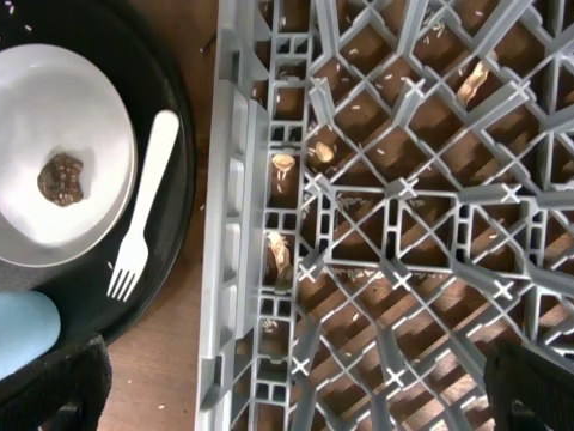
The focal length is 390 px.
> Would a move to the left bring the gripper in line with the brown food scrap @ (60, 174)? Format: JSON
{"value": true}
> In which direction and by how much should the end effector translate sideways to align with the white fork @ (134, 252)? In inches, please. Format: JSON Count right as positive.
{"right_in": -5.3}
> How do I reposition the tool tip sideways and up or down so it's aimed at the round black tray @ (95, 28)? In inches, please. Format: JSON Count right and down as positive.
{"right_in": -6.9, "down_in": -3.2}
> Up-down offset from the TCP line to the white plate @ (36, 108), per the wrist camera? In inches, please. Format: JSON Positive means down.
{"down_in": -0.6}
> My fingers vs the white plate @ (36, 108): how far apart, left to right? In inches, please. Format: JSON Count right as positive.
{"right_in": -9.0}
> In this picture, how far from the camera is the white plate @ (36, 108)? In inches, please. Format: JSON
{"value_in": 13.4}
